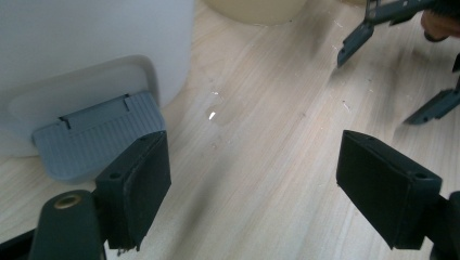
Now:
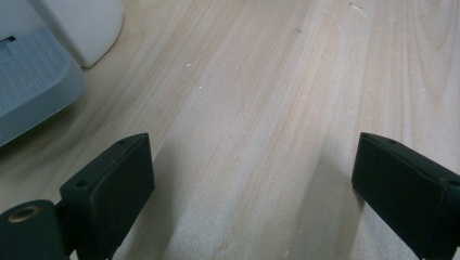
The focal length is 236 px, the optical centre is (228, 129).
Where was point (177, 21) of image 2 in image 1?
[222, 84]
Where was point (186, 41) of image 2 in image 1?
[226, 104]
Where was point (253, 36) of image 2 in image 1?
[272, 111]
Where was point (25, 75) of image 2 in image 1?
[138, 127]
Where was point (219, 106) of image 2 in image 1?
[241, 161]
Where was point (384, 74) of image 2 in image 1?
hidden
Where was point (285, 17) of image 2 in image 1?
[297, 101]
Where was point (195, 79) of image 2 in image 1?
[229, 136]
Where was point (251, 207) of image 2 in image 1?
[249, 234]
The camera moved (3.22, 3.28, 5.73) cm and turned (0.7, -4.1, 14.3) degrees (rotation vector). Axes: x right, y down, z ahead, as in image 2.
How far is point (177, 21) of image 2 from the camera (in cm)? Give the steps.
Same point in image 1: (222, 84)
Lens distortion: small
Without the rotation = (222, 84) rotated by (-0.7, 4.1, -14.3) degrees = (228, 88)
Disparity in y = 88 − 21 = 67 px
Pixels from centre = 88 − 129 = -41 px
Depth = (focal length × move down − pixels from centre × move ahead) / disparity = (236 × 3.28 − (-41) × 5.73) / 67 = (774.08 − (-234.93)) / 67 = 1009.01 / 67 = 15.1 cm
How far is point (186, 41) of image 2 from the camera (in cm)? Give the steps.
Same point in image 1: (226, 104)
Lens distortion: small
Without the rotation = (226, 104) rotated by (-0.7, 4.1, -14.3) degrees = (237, 106)
Disparity in y = 106 − 41 = 65 px
Pixels from centre = 106 − 129 = -23 px
Depth = (focal length × move down − pixels from centre × move ahead) / disparity = (236 × 3.28 − (-23) × 5.73) / 65 = (774.08 − (-131.79)) / 65 = 905.87 / 65 = 13.9 cm
